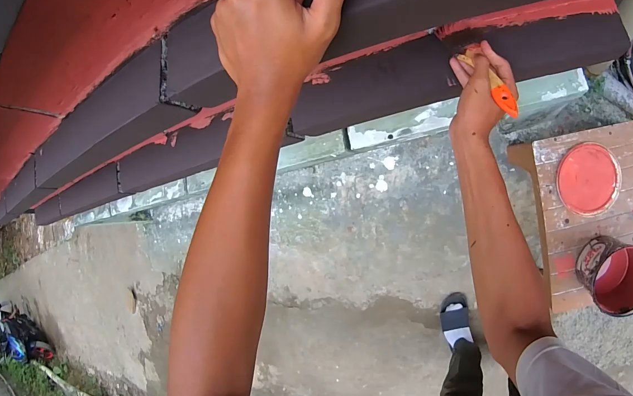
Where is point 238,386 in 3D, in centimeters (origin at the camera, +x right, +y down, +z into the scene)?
(-6.7, 14.8, 23.8)

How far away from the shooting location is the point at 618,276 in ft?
1.863

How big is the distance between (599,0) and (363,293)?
130.8 centimetres

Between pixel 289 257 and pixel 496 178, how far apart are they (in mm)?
1274

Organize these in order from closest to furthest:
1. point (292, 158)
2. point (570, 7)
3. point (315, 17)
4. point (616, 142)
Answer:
point (315, 17), point (570, 7), point (616, 142), point (292, 158)

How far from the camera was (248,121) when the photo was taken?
26.4cm

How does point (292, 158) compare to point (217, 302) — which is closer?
point (217, 302)

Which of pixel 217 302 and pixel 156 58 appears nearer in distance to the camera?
pixel 217 302

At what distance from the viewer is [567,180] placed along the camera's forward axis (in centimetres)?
64.5

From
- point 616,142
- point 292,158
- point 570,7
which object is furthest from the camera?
point 292,158

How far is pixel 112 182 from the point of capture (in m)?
0.901

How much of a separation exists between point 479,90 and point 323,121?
292 mm

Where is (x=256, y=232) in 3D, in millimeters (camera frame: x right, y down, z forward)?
(-46, 27, 260)

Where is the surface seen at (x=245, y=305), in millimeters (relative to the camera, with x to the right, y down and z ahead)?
(-55, 81, 248)

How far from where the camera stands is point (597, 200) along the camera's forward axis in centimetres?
61.1

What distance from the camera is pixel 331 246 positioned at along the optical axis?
56.90 inches

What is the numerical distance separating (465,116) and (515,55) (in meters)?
0.183

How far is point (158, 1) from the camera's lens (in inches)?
11.54

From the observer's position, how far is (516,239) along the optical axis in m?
0.349

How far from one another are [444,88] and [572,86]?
396 millimetres

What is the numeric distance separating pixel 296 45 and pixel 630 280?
85.2cm

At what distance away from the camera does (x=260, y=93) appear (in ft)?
0.868
